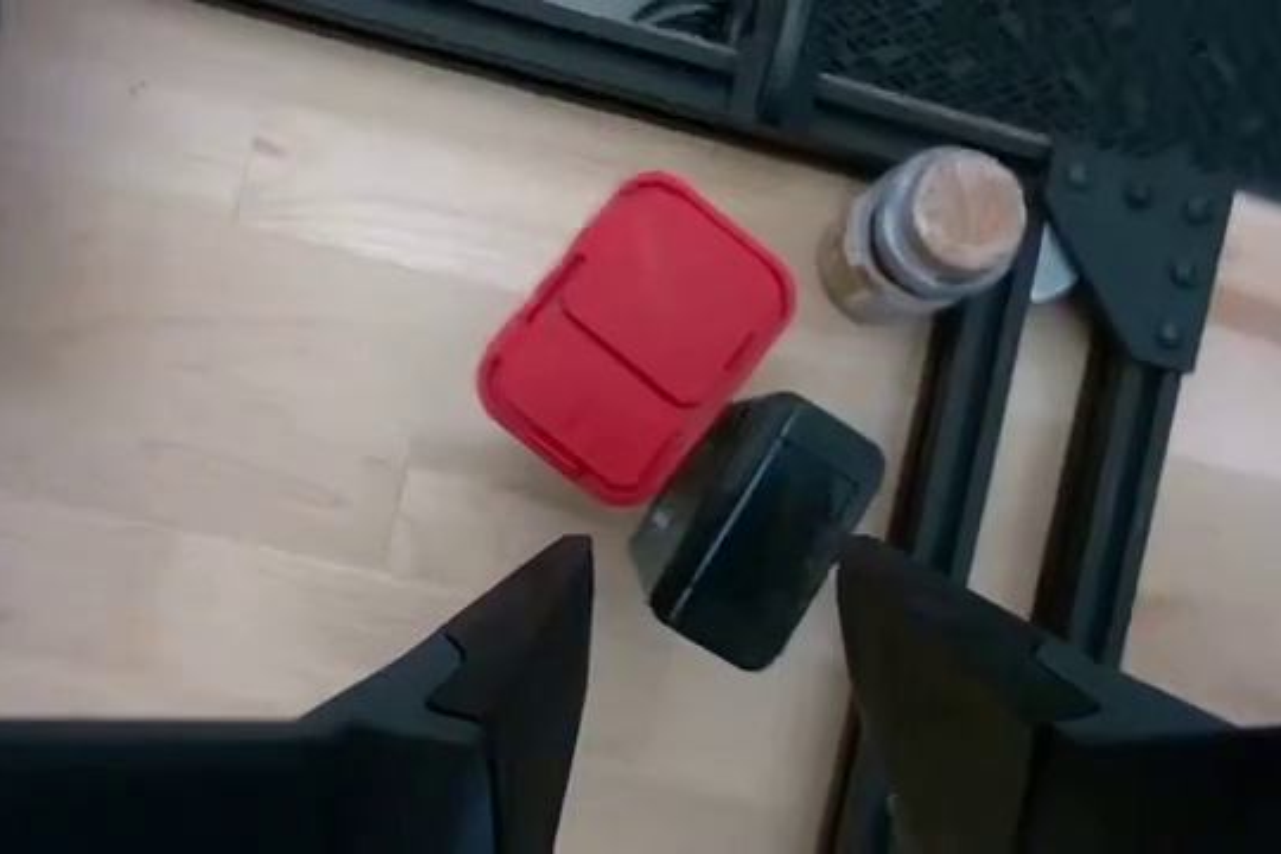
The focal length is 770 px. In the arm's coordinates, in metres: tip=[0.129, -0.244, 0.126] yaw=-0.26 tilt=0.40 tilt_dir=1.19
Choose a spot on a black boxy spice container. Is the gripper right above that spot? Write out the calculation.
Black boxy spice container: at (762, 501)
Going straight down, the gripper lands at: (675, 525)
Error right in the picture ≈ 0.018 m
Error up in the picture ≈ 0.006 m
Picture right, in the arm's axes = (cos(yaw), sin(yaw)) = (cos(-0.26), sin(-0.26)) = (0.966, -0.257)
Picture up, in the arm's axes = (-sin(yaw), cos(yaw)) = (0.257, 0.966)
Move = error right × picture right + error up × picture up = 0.018 × (0.966, -0.257) + 0.006 × (0.257, 0.966) = (0.019, 0.001) m
New position = tip + move = (0.129, -0.244) + (0.019, 0.001) = (0.148, -0.243) m
Length of the move = √(0.019² + 0.001²) = 0.019 m
Lined up (within 0.02 m)? 0.019 < 0.02, so yes
